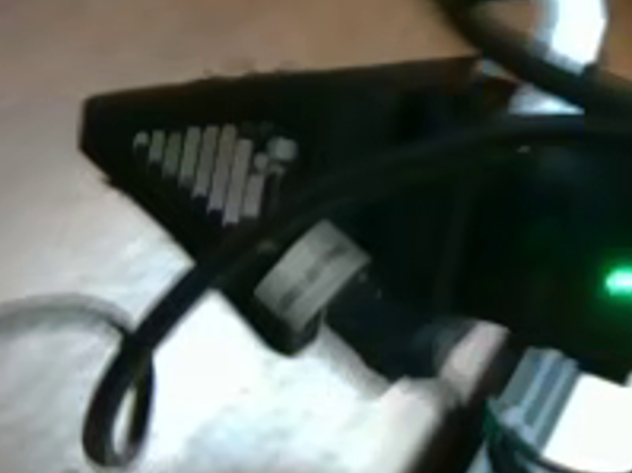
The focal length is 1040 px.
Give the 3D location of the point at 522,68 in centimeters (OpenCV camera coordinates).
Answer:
(4.1, -3.4, 20.7)

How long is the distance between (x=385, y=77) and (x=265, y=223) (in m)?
0.04

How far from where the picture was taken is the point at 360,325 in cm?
23.9

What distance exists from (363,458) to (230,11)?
0.23 m

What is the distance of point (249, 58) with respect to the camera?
1.643ft

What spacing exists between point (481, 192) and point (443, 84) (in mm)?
26

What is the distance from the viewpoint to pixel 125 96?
0.26 metres

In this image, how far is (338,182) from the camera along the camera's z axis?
22.5 cm

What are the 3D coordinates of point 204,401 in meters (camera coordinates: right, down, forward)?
(-0.045, 0.071, 0.470)

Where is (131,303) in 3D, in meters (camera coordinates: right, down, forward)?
(-0.071, 0.027, 0.448)

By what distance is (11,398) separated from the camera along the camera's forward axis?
410 mm

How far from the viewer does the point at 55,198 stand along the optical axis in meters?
0.43

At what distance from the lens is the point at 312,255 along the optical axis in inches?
9.25

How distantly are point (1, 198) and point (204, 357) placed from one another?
0.358 feet

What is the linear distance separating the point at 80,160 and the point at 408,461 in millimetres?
242

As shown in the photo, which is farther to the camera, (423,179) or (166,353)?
(166,353)

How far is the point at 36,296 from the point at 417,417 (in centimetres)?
23.1

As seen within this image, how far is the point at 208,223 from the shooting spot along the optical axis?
0.834 feet

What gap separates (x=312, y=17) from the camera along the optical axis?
0.53m
